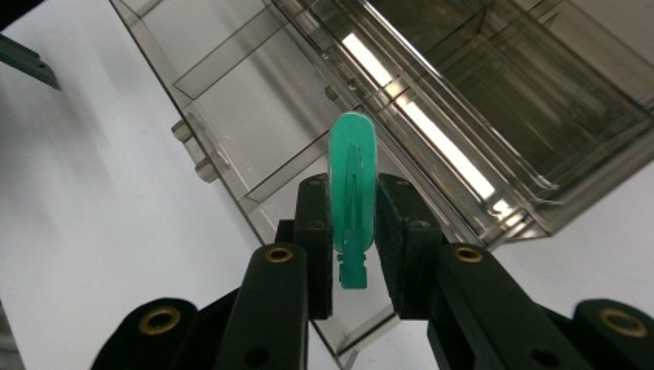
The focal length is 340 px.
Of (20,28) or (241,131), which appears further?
(20,28)

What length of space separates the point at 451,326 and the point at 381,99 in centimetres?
18.5

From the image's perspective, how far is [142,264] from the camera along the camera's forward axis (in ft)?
0.774

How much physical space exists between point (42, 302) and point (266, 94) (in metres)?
0.223

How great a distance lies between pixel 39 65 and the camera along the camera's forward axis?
0.227 metres

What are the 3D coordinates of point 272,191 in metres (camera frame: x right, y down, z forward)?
(-0.037, 0.005, 0.232)

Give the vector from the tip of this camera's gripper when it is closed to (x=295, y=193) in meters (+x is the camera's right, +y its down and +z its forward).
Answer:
(-0.030, -0.001, 0.117)

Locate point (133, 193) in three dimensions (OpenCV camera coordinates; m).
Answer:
(-0.145, 0.007, 0.251)

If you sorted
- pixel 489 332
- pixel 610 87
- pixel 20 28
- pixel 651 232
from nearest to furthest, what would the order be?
1. pixel 489 332
2. pixel 651 232
3. pixel 610 87
4. pixel 20 28

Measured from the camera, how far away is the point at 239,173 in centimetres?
24.0

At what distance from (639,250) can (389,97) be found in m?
0.169

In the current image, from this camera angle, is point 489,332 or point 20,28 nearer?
point 489,332

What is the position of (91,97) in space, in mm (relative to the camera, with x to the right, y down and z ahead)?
(-198, -73, 280)

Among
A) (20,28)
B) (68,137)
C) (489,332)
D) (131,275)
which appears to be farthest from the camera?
(20,28)

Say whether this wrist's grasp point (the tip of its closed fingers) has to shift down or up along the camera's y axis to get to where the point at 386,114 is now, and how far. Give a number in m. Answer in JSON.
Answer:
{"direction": "up", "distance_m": 0.054}

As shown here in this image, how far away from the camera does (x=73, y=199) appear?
0.259 m

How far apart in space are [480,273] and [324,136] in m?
0.180

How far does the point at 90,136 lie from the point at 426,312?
29.7 centimetres

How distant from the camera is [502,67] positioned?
0.730 feet

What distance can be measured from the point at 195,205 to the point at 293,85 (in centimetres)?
11.4

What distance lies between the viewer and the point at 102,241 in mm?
246

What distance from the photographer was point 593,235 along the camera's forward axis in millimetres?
191

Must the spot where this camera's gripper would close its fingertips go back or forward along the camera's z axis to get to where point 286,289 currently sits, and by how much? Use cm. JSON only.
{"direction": "back", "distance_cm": 5.1}

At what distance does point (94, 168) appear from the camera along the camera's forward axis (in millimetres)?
263

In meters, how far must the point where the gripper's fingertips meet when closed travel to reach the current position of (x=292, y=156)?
0.131

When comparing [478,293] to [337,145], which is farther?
[337,145]

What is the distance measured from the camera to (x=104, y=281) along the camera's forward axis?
0.781 ft
